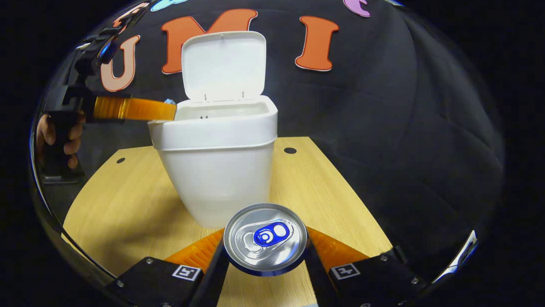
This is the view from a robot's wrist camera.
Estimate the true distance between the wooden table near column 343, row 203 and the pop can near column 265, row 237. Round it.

16 inches

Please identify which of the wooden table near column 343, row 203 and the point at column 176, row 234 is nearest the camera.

the point at column 176, row 234

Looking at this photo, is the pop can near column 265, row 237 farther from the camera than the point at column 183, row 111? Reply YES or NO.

NO

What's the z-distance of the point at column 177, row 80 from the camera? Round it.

18 inches

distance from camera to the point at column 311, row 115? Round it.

28 inches

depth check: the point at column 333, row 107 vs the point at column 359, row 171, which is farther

the point at column 359, row 171

